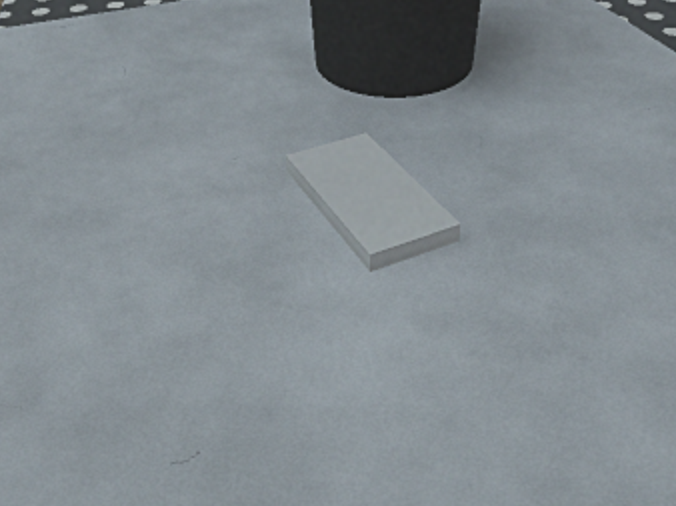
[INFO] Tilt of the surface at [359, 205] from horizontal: 0°
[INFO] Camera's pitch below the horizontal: 39°
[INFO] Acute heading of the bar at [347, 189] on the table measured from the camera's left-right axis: 64°
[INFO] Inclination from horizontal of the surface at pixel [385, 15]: 88°
